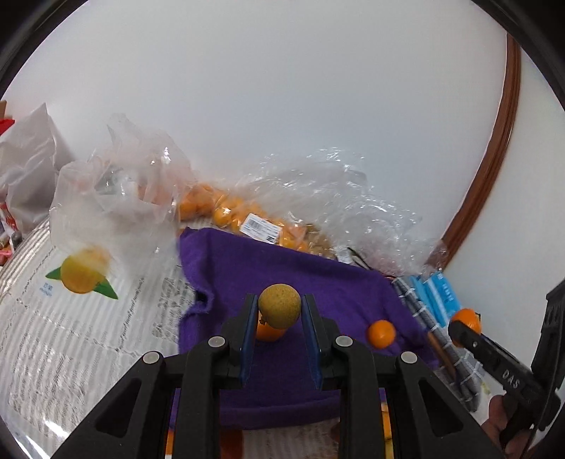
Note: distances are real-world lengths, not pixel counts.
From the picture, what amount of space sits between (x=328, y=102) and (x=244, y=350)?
16.69 inches

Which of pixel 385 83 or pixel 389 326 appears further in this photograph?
pixel 385 83

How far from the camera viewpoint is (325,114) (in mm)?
354

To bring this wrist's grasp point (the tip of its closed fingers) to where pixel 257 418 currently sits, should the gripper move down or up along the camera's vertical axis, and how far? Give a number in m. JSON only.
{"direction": "down", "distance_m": 0.079}

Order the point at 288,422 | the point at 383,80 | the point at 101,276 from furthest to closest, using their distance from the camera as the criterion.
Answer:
the point at 383,80 → the point at 101,276 → the point at 288,422

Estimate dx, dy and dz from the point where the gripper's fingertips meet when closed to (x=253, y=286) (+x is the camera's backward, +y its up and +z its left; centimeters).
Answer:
(-12.7, -1.5, 3.0)

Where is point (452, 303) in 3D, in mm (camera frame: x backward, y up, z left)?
(-334, -123, -364)

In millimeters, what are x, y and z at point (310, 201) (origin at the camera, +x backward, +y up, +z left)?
(-406, 84, -61)

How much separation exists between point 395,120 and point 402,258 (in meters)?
0.350

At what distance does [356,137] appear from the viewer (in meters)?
0.390

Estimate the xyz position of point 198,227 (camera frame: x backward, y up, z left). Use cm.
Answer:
(-31.3, 2.6, 12.1)

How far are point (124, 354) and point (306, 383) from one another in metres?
0.164

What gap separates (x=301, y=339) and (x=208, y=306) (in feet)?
0.378

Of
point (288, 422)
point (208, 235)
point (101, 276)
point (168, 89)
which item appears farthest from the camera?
point (168, 89)

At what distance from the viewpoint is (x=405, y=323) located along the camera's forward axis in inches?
11.53

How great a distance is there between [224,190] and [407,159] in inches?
17.02

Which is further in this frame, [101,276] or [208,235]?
[208,235]

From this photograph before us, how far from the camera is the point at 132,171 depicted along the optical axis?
161 millimetres

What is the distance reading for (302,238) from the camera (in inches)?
14.41

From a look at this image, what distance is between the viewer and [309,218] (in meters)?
0.403

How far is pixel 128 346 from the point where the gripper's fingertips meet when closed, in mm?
132

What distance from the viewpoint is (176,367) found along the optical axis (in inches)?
2.59

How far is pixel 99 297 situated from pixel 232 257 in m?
0.163

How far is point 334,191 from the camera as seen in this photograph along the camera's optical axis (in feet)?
1.379

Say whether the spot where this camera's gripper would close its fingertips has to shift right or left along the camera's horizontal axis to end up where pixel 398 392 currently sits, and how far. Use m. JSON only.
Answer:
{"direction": "right", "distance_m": 0.043}

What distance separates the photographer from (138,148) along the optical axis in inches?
6.05

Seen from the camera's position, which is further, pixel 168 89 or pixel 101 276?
pixel 168 89
